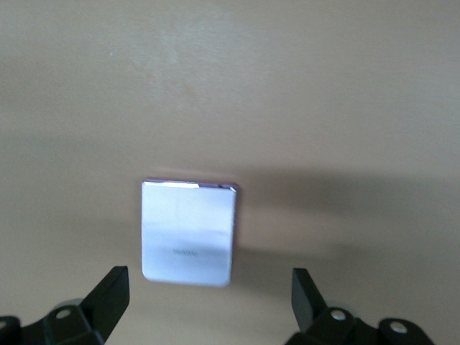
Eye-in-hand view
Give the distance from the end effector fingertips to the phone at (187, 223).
The fingertips are 2.5 in from the phone at (187, 223).
